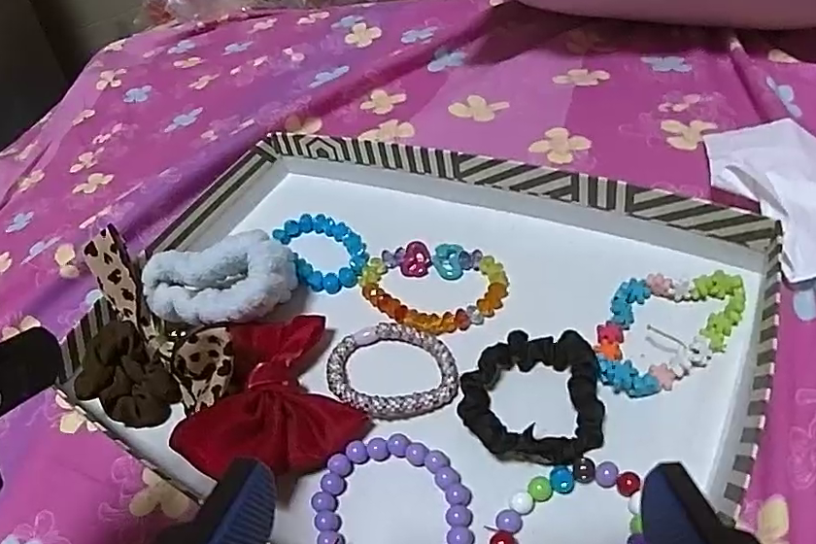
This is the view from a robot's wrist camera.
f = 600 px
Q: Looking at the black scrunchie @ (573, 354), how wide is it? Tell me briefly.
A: The true width of the black scrunchie @ (573, 354) is 5.8 cm.
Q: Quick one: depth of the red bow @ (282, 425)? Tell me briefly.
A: The red bow @ (282, 425) has a depth from the camera of 24.2 cm.
